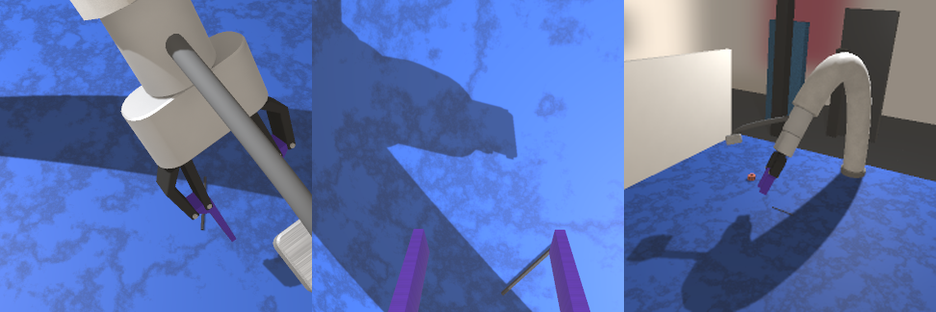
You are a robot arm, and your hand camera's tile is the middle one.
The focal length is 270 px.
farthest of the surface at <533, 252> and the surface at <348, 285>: The surface at <348, 285>.
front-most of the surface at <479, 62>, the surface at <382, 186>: The surface at <479, 62>.
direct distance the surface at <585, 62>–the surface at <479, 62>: 7 cm.
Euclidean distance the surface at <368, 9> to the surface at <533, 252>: 24 cm.
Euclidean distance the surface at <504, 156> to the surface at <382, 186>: 12 cm.
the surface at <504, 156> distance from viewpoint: 20 cm.
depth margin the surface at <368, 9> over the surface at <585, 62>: 5 cm.
